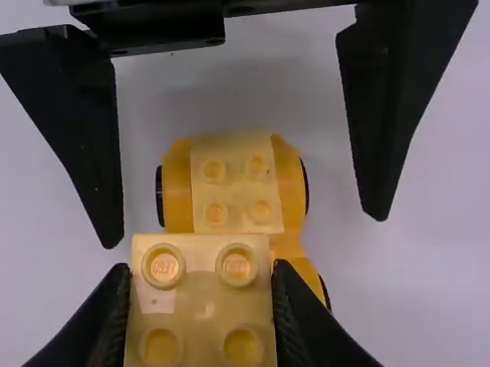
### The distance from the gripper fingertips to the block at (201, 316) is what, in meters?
0.011 m

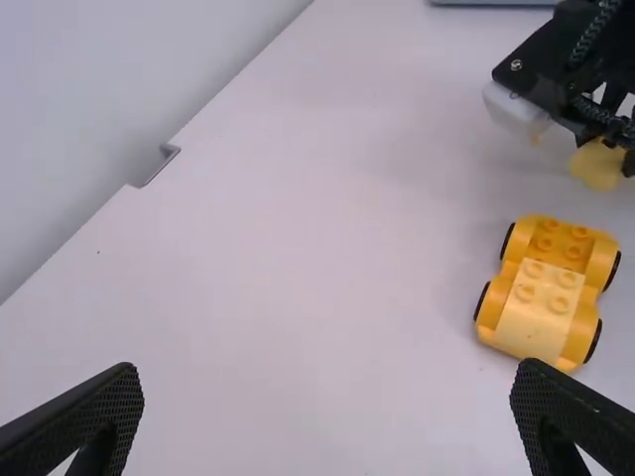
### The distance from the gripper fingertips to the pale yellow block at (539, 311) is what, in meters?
0.153 m

